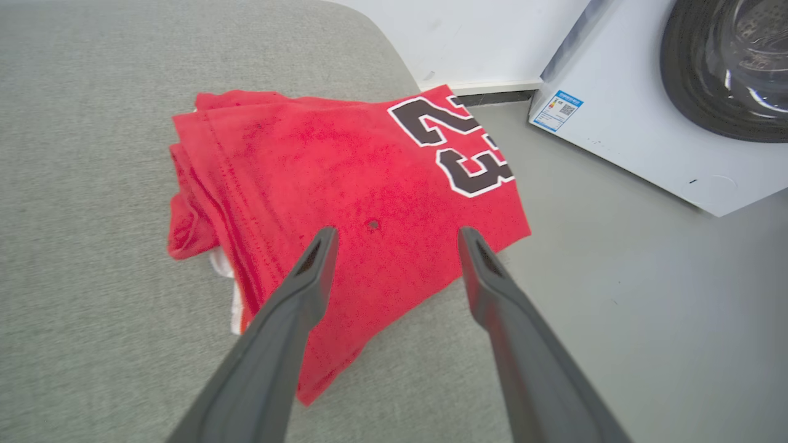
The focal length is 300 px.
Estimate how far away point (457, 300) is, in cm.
20.4
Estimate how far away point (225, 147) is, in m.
0.172
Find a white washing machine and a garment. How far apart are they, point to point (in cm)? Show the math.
White washing machine: at (646, 123), depth ≈ 72.8 cm
Garment: at (345, 185), depth ≈ 19.1 cm
Offset across the image ≈ 69.8 cm
Depth offset = 72.8 - 19.1 = 53.7 cm
Distance = √(offset across the image² + depth offset²) = √(69.8² + 53.7²) = 88.1 cm
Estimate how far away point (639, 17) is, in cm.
59.2
